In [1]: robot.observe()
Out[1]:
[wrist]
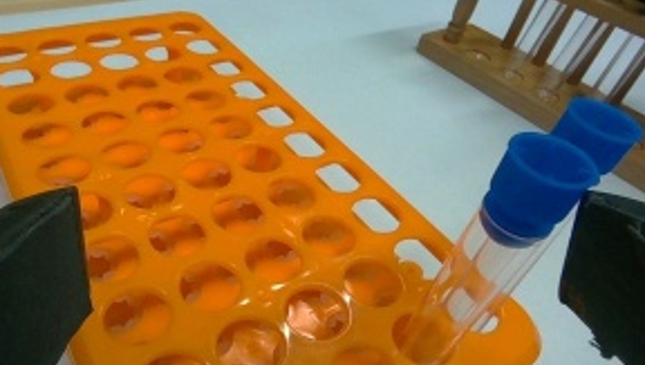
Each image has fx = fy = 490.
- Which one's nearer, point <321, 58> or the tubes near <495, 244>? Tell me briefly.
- The tubes near <495, 244>.
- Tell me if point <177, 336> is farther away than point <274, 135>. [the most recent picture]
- no
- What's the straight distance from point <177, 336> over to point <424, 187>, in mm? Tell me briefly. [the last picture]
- About 182 millimetres apart.
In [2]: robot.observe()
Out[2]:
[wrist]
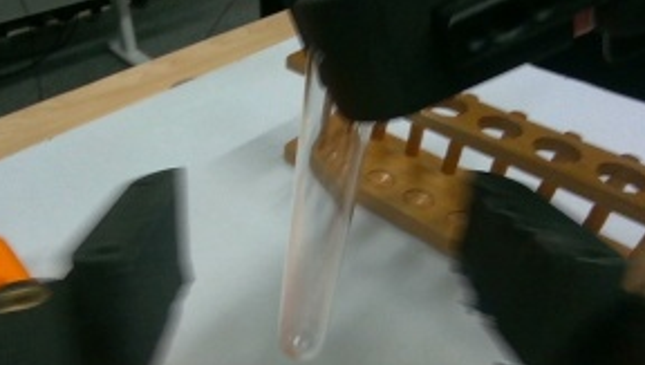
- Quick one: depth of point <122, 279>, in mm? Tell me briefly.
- Approximately 66 millimetres.
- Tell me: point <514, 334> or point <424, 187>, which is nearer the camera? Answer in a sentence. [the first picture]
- I'd say point <514, 334>.
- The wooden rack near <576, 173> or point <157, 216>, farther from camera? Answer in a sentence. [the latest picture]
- That would be the wooden rack near <576, 173>.
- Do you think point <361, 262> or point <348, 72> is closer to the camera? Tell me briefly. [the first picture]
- Should be point <361, 262>.
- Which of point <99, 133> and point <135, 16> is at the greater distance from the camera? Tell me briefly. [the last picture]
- Looks like point <135, 16>.
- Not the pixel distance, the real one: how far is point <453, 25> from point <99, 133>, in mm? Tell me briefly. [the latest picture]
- Close to 369 millimetres.
